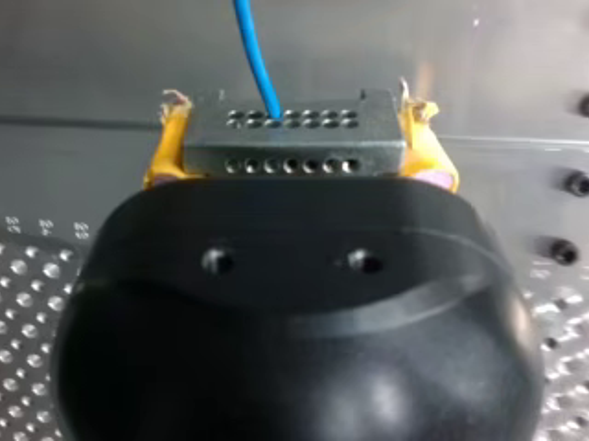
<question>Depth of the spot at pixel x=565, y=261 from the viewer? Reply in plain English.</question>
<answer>From where the picture was taken, the spot at pixel x=565, y=261 is about 0.242 m away.</answer>
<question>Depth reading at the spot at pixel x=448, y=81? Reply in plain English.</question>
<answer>The spot at pixel x=448, y=81 has a depth from the camera of 0.229 m.</answer>
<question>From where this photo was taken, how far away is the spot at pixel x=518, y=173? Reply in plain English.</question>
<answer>The distance between the camera and the spot at pixel x=518, y=173 comes out to 0.234 m.</answer>
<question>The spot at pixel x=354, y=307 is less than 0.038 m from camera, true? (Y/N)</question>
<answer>N</answer>
